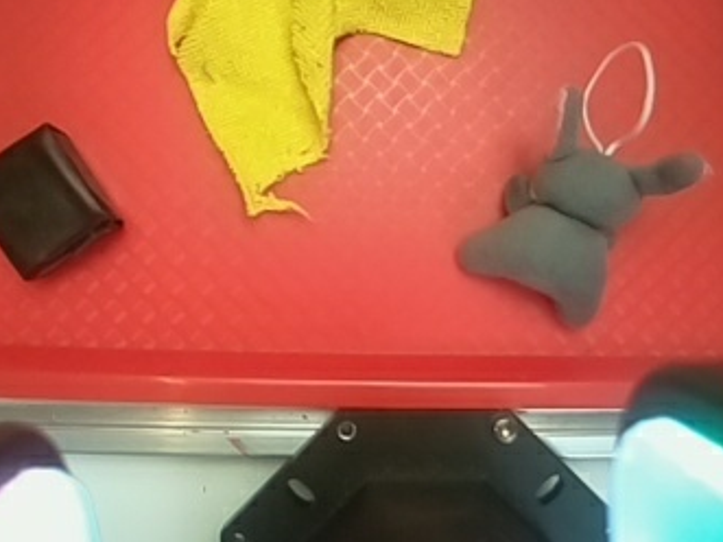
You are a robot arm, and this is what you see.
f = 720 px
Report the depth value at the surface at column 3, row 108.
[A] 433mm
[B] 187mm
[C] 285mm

C

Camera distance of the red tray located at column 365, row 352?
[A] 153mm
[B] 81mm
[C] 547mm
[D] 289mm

D

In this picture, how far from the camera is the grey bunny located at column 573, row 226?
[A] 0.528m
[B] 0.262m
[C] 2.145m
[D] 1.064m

B

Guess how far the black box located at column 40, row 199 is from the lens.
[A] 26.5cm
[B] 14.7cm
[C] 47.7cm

A

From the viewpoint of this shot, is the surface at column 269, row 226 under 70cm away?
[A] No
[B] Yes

B

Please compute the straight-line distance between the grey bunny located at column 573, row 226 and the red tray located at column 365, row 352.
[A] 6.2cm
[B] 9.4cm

B

